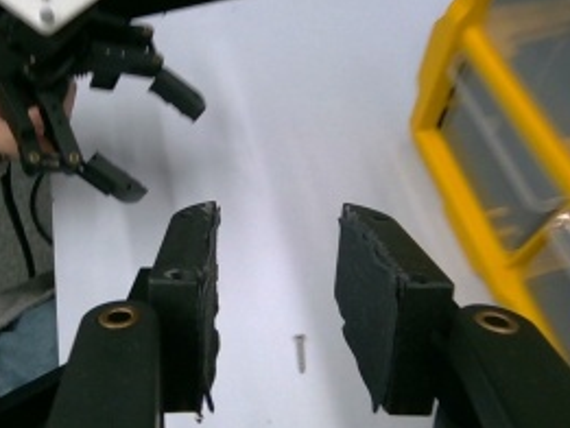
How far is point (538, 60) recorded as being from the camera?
260 millimetres

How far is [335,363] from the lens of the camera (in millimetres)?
321

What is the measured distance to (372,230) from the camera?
0.092m

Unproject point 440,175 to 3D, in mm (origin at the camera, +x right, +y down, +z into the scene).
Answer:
(114, -29, 368)

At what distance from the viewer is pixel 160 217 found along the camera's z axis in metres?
0.377

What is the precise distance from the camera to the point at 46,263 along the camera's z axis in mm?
988

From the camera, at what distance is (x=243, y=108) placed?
1.434 feet

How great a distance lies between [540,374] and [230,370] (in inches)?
10.96

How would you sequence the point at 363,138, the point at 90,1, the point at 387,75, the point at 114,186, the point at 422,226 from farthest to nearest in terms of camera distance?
the point at 387,75 → the point at 363,138 → the point at 422,226 → the point at 114,186 → the point at 90,1

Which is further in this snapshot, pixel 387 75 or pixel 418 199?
pixel 387 75

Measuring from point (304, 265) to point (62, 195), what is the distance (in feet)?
0.690

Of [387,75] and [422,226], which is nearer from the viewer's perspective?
[422,226]

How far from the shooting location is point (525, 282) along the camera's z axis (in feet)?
1.045

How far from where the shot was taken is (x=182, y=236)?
0.282 ft

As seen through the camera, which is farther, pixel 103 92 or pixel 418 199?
pixel 103 92

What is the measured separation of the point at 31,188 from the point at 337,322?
1021 mm

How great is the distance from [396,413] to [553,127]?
8.97 inches

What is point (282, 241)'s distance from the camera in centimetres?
36.8

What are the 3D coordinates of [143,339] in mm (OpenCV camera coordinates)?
(-19, 17, 62)

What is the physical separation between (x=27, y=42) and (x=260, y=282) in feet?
0.721

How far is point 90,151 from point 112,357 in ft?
1.279

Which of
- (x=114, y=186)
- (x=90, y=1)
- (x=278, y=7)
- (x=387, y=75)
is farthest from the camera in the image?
(x=278, y=7)

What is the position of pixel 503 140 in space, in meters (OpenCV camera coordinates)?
(0.126, -0.043, 0.291)
